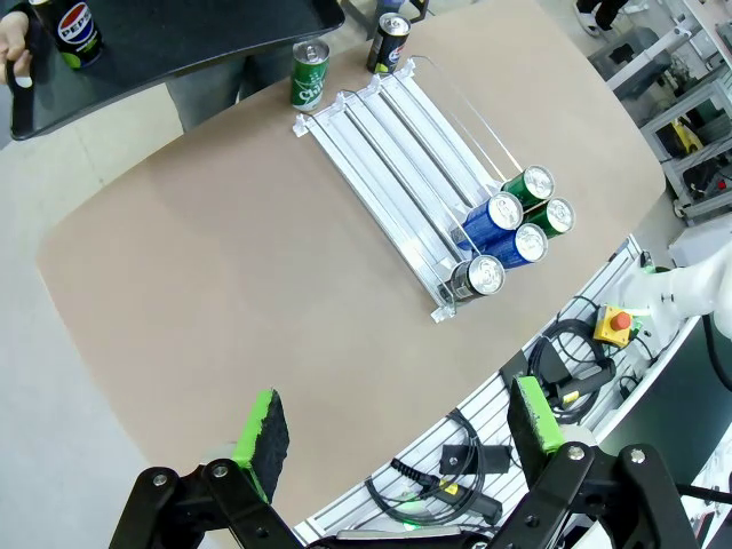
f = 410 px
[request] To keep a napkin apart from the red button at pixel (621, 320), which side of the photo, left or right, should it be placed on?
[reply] Left
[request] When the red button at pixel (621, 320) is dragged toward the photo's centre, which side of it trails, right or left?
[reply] Right
